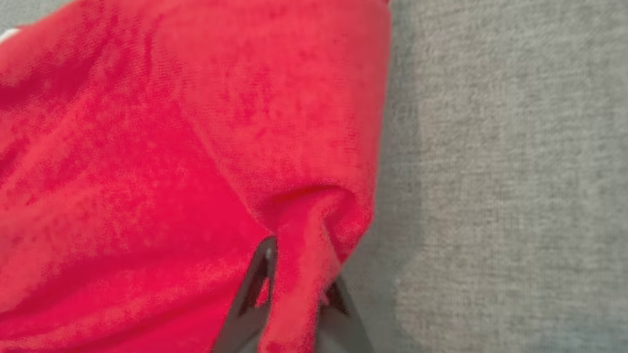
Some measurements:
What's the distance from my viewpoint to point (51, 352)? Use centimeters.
Looks like 11.2 centimeters.
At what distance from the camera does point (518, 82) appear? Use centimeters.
Approximately 10.2 centimeters.
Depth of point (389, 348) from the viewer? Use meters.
Depth: 0.096 meters.
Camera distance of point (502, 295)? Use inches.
Depth: 3.6 inches.
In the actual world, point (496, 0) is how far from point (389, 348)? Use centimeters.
Looks like 8.3 centimeters.
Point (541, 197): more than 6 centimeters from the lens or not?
Yes
